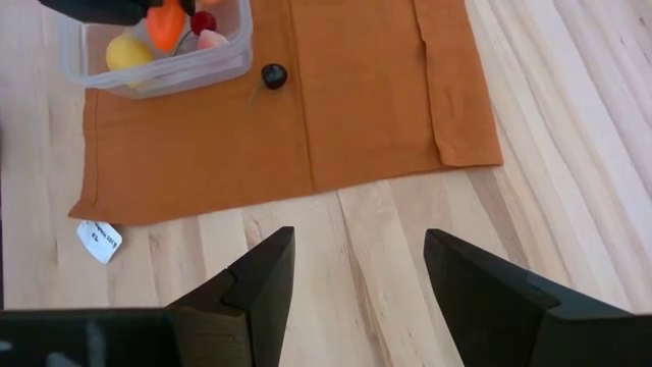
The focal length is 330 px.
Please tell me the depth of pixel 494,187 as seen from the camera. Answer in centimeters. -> 29.5cm.
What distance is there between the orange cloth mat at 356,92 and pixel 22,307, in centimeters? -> 37.8cm.
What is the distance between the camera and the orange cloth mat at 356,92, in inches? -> 12.7in.
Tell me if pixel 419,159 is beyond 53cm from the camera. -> No.
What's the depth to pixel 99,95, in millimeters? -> 350mm.
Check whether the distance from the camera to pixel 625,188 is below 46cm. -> Yes.
